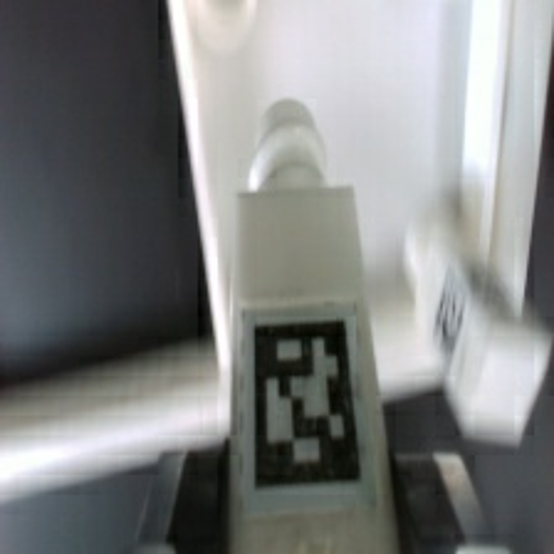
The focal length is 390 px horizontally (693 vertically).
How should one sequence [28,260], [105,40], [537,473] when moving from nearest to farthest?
[105,40] < [28,260] < [537,473]

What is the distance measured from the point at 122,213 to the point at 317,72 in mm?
125

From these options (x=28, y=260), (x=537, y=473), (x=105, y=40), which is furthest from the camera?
(x=537, y=473)

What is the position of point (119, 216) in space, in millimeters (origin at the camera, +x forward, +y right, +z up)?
(235, -97, 19)

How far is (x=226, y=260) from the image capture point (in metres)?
0.25

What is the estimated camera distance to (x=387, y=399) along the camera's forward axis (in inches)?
11.38

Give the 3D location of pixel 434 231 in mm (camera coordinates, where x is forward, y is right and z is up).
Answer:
(250, 98, 15)

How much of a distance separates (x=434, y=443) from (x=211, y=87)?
8.83 inches

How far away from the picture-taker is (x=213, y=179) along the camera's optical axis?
0.761ft

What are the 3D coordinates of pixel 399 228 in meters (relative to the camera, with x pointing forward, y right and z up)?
(0.250, 0.076, 0.016)

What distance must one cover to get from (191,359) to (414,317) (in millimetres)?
152

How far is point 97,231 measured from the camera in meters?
0.24

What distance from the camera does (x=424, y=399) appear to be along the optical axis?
292 millimetres

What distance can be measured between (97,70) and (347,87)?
0.14 meters

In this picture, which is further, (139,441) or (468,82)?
(139,441)

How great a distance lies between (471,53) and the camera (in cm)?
22.0

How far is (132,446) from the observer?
0.820 feet

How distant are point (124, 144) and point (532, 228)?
0.26 metres

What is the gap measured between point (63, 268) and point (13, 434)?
80 millimetres

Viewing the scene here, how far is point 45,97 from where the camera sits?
215 mm

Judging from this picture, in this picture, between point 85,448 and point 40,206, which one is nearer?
point 40,206

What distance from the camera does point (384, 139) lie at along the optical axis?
0.766ft

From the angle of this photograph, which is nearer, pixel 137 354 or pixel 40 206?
pixel 40 206
